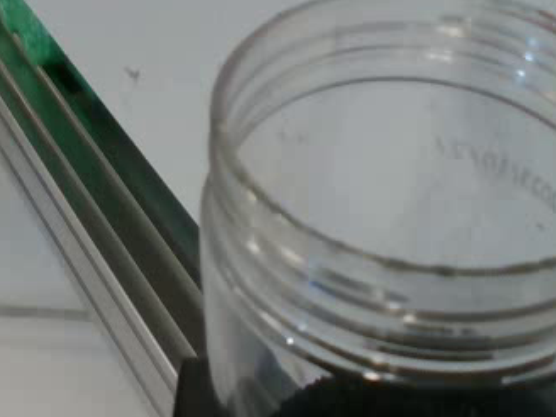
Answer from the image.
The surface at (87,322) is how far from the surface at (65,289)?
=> 3.3 cm
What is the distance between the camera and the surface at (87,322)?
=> 73.2 cm
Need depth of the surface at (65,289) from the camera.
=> 74.6 cm
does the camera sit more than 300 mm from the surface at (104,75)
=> Yes
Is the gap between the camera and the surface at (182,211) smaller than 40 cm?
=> No
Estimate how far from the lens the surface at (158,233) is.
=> 70.7 cm
